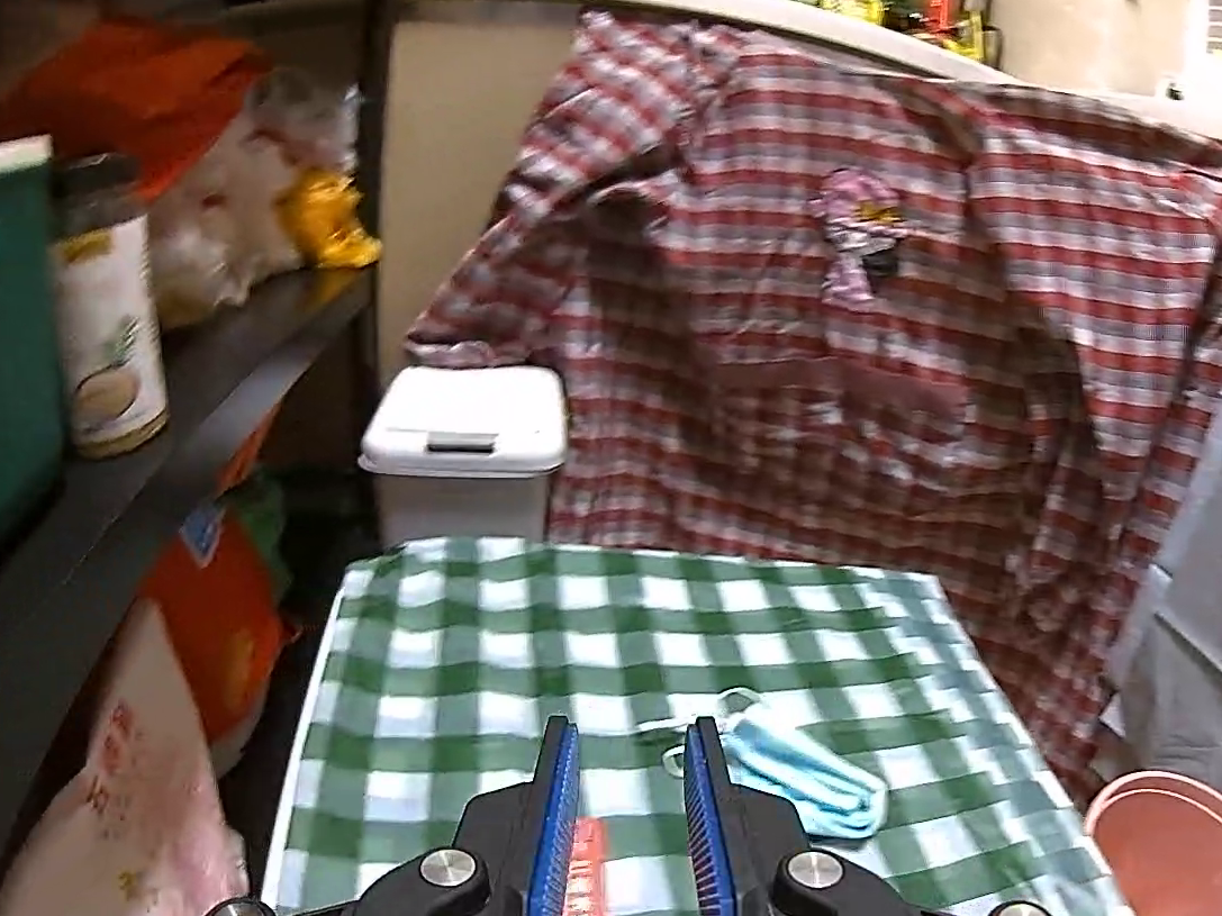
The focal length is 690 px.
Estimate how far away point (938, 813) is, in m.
0.363
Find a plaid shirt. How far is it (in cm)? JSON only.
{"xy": [985, 397], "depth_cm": 66.3}
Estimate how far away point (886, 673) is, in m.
0.466
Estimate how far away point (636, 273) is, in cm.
73.8
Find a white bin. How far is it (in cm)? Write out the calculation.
Pixel: (461, 447)
Edges: (361, 457), (564, 455)
Apparent size = √((564 − 361)² + (457 − 455)²) = 203 px
Physical size ≈ 19.3 cm
Distance = focal length × physical size / apparent size = 690 × 19.3 / 203 = 65.6 cm
